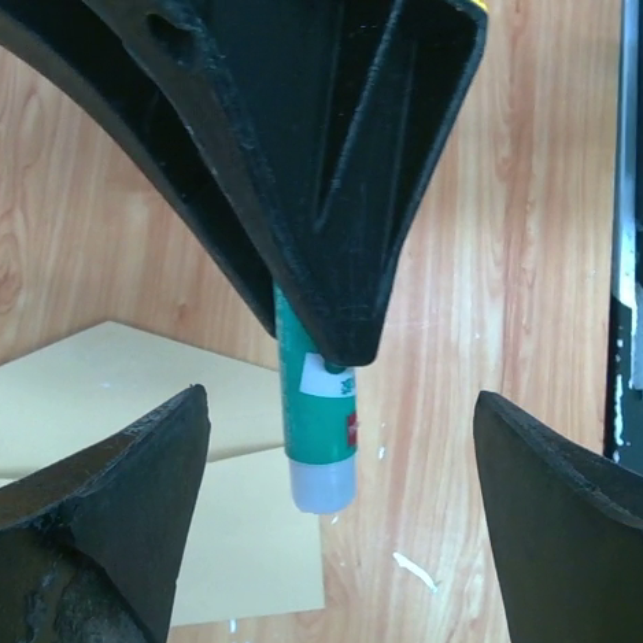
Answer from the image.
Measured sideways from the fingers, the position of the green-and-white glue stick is 0.006 m left.
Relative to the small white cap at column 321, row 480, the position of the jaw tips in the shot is higher.
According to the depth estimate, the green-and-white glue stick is 0.142 m from the camera.
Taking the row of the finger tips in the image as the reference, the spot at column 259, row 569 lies below it.
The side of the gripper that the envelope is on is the left.
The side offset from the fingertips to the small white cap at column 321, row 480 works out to 0.005 m left.
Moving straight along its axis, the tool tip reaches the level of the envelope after 0.084 m.
